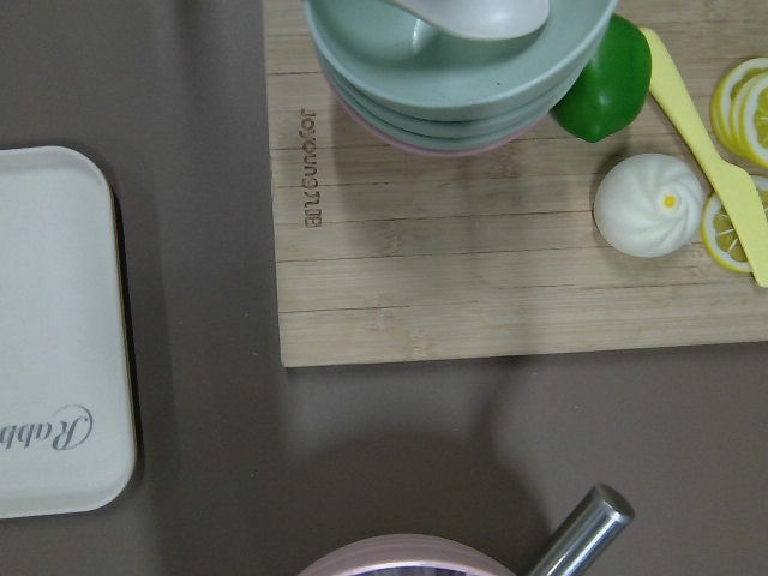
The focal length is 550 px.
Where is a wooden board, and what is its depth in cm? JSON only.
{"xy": [480, 240], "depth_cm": 33.4}
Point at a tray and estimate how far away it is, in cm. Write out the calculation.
Location: (54, 337)
Edges: (68, 149), (68, 512)
Apparent size = 512 - 149 = 363 px
Real size: about 22.5 cm
Distance = focal length * real size / apparent size = 550 * 22.5 / 363 = 34.1 cm
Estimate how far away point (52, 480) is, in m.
0.347
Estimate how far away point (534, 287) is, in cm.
33.6
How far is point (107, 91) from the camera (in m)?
0.343
